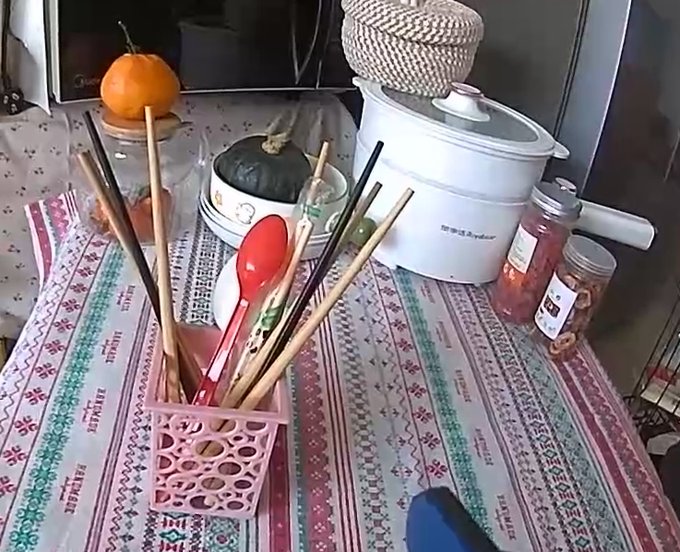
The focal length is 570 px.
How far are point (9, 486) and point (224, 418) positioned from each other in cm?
16.2

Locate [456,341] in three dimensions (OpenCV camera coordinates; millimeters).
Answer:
(118, 61, 556)

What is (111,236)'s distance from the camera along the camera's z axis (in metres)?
0.566

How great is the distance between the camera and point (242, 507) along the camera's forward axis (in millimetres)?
328

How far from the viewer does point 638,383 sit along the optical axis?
679 millimetres

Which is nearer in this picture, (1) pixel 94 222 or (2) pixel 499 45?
(1) pixel 94 222

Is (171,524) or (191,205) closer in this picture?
(171,524)

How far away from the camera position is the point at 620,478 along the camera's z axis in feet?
1.446

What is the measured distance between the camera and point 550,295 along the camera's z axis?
55.7 centimetres

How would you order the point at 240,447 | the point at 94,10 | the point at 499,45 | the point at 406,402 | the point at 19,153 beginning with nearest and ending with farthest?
the point at 240,447, the point at 406,402, the point at 94,10, the point at 19,153, the point at 499,45

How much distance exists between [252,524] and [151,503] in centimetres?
6.6

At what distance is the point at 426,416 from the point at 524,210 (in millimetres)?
254

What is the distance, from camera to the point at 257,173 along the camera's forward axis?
56.3 cm

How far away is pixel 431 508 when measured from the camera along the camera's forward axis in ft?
0.330

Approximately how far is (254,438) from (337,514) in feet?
0.335

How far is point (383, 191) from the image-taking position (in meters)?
0.605

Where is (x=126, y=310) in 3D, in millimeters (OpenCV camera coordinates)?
(-187, 29, 474)

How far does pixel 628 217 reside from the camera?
69.2 cm

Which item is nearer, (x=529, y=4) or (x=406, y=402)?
(x=406, y=402)

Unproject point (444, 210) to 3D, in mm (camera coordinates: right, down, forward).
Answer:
(109, -68, 577)

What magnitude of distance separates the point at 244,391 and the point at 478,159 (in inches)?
13.59

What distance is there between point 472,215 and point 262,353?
333 millimetres

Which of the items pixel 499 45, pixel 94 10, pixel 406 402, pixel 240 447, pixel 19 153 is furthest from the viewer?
pixel 499 45
